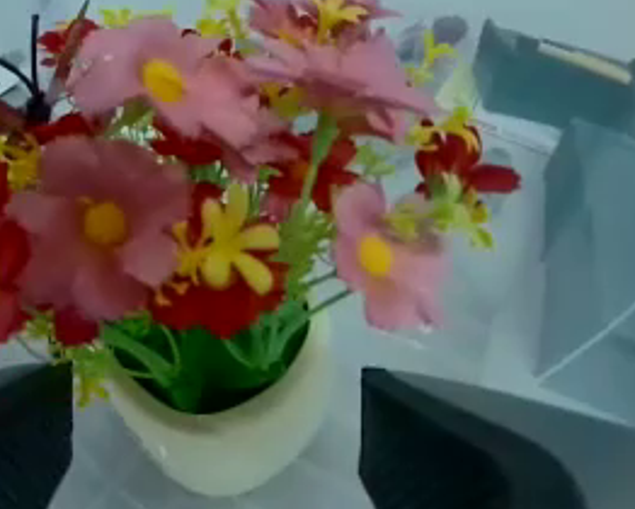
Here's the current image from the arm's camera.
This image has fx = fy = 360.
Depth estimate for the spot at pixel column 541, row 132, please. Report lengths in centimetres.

41.7 centimetres

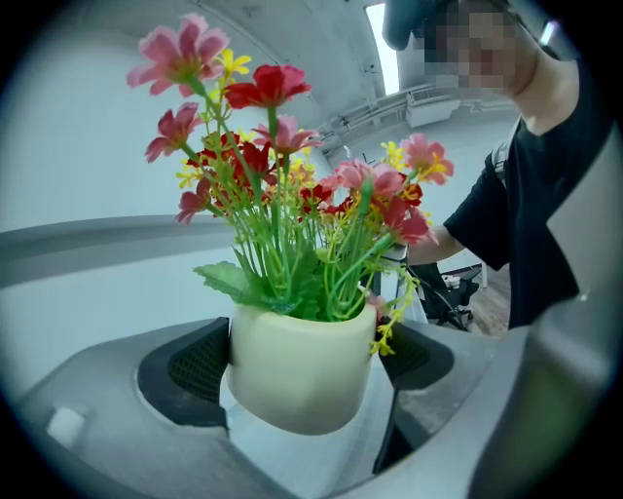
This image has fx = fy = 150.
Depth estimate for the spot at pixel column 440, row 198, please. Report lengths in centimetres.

204.4 centimetres

